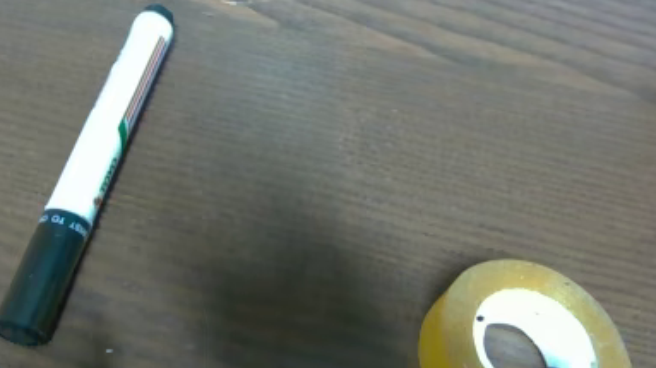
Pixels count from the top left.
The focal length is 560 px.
What's the distance to the point at (208, 214) from the camera position? It's roughly 7.3 in from the lens.
Which is farther out, the point at (190, 189) or the point at (113, 338)? My answer is the point at (190, 189).
In the actual world, the point at (139, 273) is how far from the point at (190, 189)? approx 1.4 in
What is the distance between the camera and the point at (139, 273)? Roughly 6.7 in.
